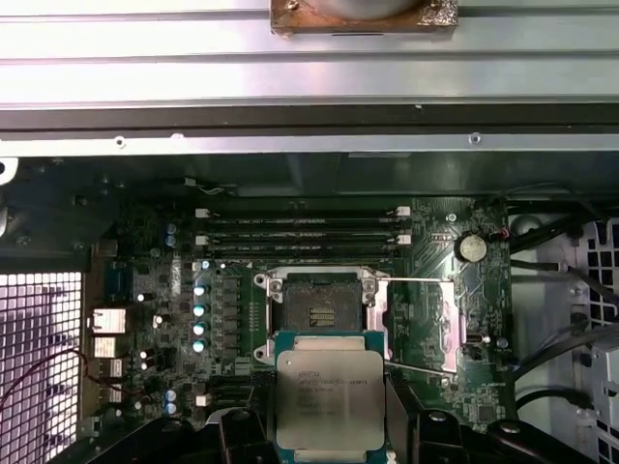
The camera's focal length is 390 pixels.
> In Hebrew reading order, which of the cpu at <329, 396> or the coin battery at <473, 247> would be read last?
the cpu
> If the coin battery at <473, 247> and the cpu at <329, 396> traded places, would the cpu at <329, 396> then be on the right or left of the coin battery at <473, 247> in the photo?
right
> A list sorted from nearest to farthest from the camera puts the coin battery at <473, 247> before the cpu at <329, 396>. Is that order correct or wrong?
wrong
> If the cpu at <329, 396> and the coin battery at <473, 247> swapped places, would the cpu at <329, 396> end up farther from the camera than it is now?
yes
